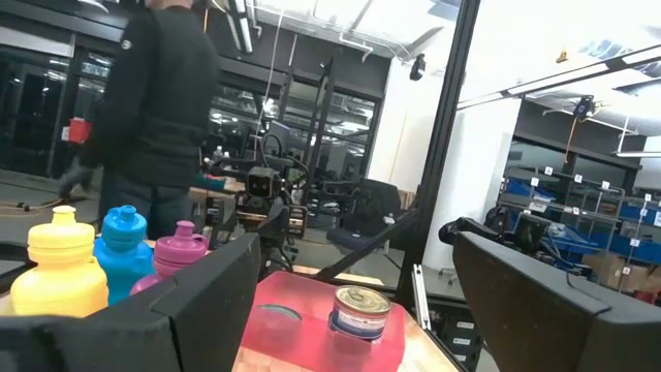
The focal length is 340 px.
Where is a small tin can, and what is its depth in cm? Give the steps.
Location: (362, 306)
Opposite edges: (334, 305), (385, 320)
Span in the image = √((385 - 334)² + (320 - 305)²) = 53 px
True span ≈ 7.6 cm
Depth = focal length · true span / span in the image = 340 · 7.6 / 53 = 48.8 cm
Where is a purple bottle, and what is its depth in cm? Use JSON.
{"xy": [180, 249], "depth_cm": 31.5}
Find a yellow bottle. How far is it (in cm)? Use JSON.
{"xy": [60, 288], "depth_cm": 28.5}
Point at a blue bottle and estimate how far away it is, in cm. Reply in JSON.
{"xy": [122, 252], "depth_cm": 41.1}
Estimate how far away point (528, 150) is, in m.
5.092
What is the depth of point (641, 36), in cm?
314.5
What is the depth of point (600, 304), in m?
0.061
